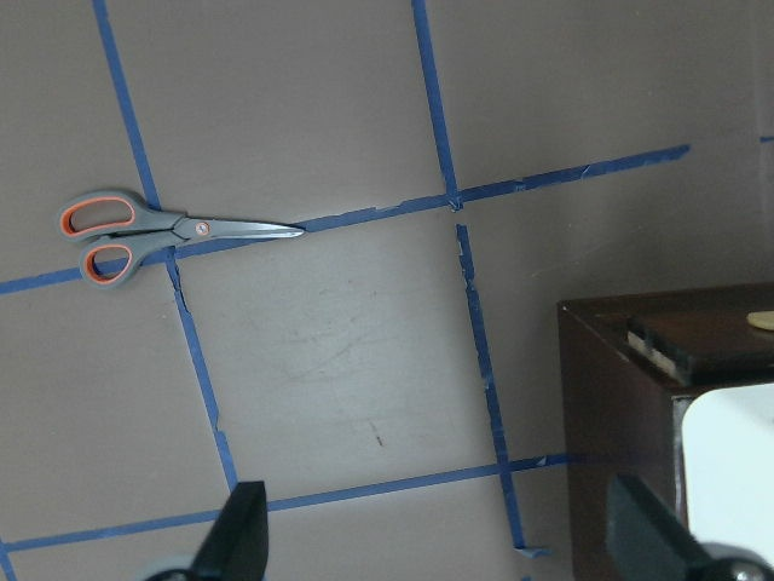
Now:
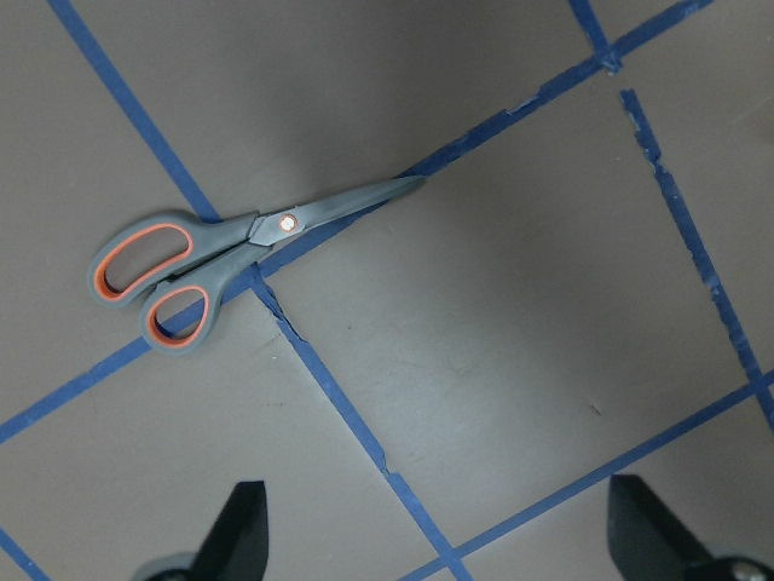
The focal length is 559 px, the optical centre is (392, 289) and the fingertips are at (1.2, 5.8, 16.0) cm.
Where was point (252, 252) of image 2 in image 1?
[171, 239]
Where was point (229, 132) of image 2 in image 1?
[186, 155]
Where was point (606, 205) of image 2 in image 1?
[426, 297]
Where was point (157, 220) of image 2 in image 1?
[117, 194]
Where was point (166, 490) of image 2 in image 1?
[57, 381]
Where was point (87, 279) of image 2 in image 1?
[57, 214]
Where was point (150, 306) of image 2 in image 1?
[91, 249]
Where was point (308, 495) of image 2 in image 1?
[155, 423]
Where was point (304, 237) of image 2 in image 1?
[211, 242]
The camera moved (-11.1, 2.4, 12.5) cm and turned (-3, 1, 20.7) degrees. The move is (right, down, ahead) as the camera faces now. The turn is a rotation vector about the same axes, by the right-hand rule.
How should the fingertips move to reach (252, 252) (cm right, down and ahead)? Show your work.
In image 1: (171, 239)
Lens distortion: small
With the camera's turn undone = (171, 239) rotated by (3, -1, -20.7) degrees = (151, 294)
Disparity in x = 151 - 252 = -101 px
Pixels from centre = 151 - 392 = -241 px
Depth = (focal length * move right - pixels from centre * move ahead) / disparity = (559 * (-11.1) - (-241) * 12.5) / (-101) = (-6204.9 - (-3012.5)) / (-101) = -3192.4 / (-101) = 31.6 cm
Right of the camera = (x - centre x) * depth / focal length = (252 - 392) * 31.6 / 559 = -7.9 cm
Down from the camera = (y - centre y) * depth / focal length = (252 - 289) * 31.6 / 559 = -2.1 cm
From the fingertips = (right, down, depth) - fingertips = (-7.9, -2.1, 31.6) - (1.2, 5.8, 16.0) = (-9.1, -7.9, 15.6) cm
Between the fingers? no
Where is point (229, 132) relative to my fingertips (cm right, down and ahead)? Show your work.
In image 1: (186, 155)
Lens distortion: small
With the camera's turn undone = (186, 155) rotated by (3, -1, -20.7) degrees = (133, 208)
Disparity in x = 133 - 229 = -96 px
Pixels from centre = 133 - 392 = -259 px
Depth = (focal length * move right - pixels from centre * move ahead) / disparity = (559 * (-11.1) - (-259) * 12.5) / (-96) = (-6204.9 - (-3237.5)) / (-96) = -2967.4 / (-96) = 30.9 cm
Right of the camera = (x - centre x) * depth / focal length = (229 - 392) * 30.9 / 559 = -9.0 cm
Down from the camera = (y - centre y) * depth / focal length = (132 - 289) * 30.9 / 559 = -8.7 cm
From the fingertips = (right, down, depth) - fingertips = (-9.0, -8.7, 30.9) - (1.2, 5.8, 16.0) = (-10.2, -14.5, 14.9) cm
Between the fingers? no
